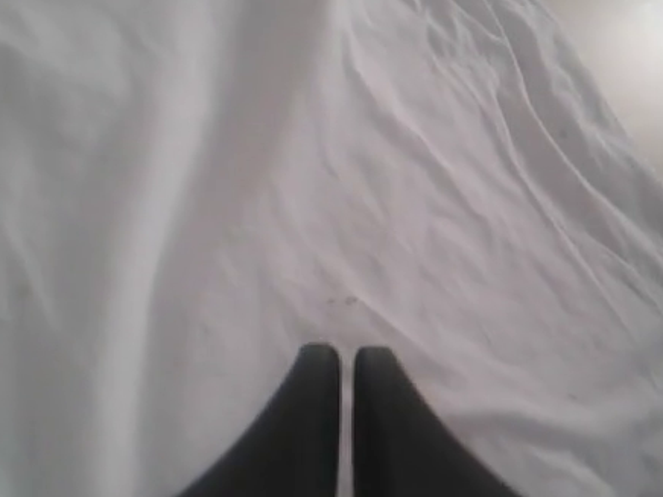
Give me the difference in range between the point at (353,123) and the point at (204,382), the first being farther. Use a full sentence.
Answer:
The point at (353,123) is farther from the camera than the point at (204,382) by 6.3 centimetres.
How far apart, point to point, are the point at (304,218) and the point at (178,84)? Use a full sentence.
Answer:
The 3D distance between the point at (304,218) and the point at (178,84) comes to 7.5 centimetres.
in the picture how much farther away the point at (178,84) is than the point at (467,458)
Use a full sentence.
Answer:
The additional distance from the camera to the point at (178,84), beyond the point at (467,458), is 22.7 centimetres.
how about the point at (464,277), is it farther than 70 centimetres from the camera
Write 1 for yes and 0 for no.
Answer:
0
